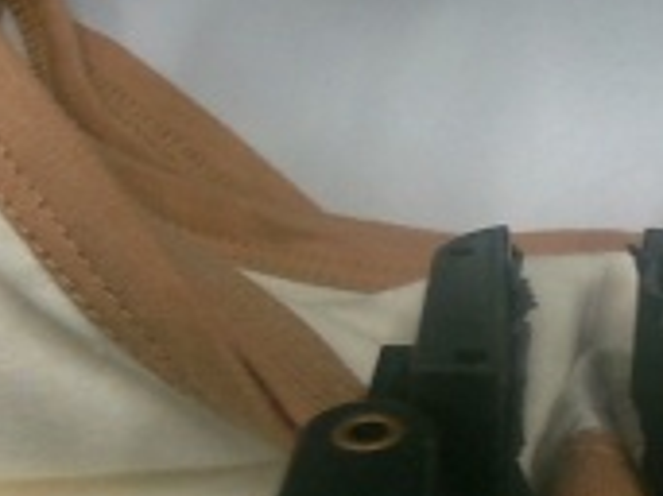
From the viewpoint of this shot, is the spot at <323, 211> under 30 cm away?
yes
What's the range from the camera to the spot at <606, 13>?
15.1 cm
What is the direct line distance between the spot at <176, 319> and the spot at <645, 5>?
10.1 cm
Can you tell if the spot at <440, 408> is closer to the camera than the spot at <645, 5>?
yes
